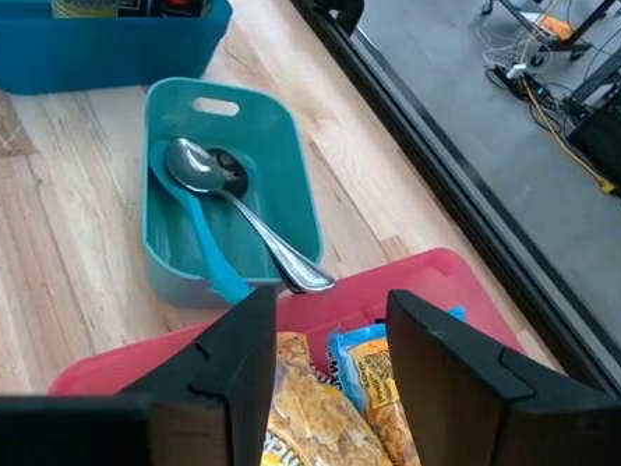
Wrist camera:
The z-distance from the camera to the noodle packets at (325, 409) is 0.8 feet.
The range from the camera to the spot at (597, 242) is 7.2 feet.
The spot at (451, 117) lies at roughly 7.7 feet from the camera.
